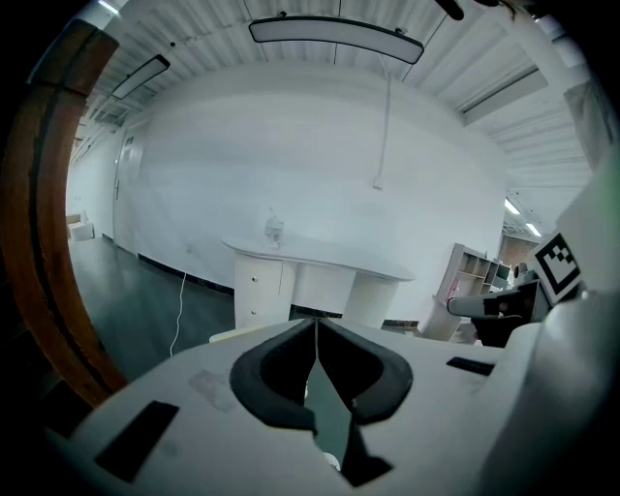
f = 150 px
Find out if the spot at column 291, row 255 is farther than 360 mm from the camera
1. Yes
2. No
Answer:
1
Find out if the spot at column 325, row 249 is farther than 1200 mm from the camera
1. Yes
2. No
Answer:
2
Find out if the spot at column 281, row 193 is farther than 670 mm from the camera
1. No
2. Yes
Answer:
2
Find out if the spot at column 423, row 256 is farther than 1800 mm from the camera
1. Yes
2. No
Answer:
2
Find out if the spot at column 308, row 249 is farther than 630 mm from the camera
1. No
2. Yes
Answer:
2
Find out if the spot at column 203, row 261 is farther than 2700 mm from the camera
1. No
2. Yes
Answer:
1
